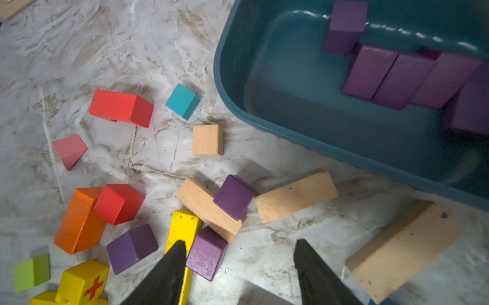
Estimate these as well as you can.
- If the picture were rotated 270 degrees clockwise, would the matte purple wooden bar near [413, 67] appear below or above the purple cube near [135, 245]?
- above
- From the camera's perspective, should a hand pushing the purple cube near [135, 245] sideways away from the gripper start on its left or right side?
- right
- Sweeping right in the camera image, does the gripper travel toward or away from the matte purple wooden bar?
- toward
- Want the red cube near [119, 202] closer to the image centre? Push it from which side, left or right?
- left
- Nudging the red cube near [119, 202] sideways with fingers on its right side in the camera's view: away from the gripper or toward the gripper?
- away from the gripper
